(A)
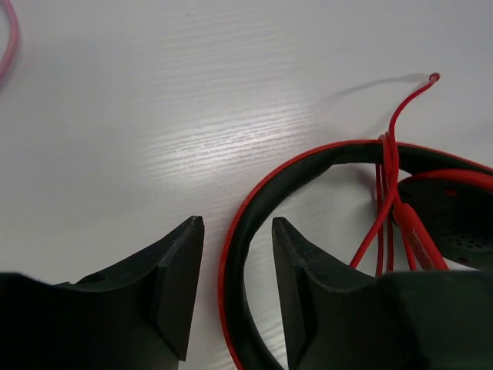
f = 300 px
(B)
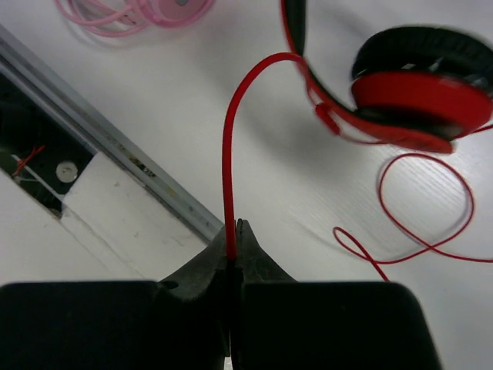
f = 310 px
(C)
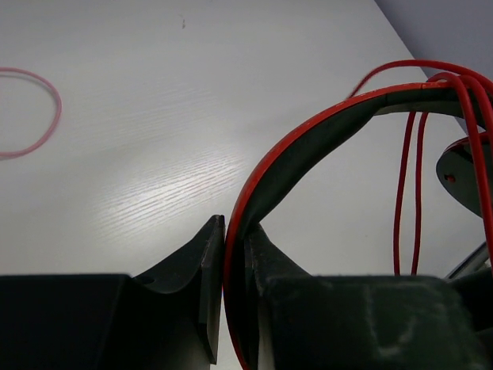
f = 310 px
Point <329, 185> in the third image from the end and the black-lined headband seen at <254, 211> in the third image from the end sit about 6.6 centimetres from each other.
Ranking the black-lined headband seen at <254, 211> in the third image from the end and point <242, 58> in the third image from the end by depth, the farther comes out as point <242, 58> in the third image from the end.
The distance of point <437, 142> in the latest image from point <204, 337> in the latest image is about 62.2 centimetres.
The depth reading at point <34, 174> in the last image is 31.5 centimetres.
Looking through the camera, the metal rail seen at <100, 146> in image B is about 39.4 centimetres away.
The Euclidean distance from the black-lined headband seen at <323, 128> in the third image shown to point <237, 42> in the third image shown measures 41.5 centimetres.
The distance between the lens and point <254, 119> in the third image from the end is 20.1 centimetres.
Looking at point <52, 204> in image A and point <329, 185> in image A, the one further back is point <329, 185> in image A.
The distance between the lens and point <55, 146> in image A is 16.9 centimetres.
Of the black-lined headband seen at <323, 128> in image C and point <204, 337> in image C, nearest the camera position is point <204, 337> in image C.
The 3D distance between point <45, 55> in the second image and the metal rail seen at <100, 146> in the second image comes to 14.5 centimetres.
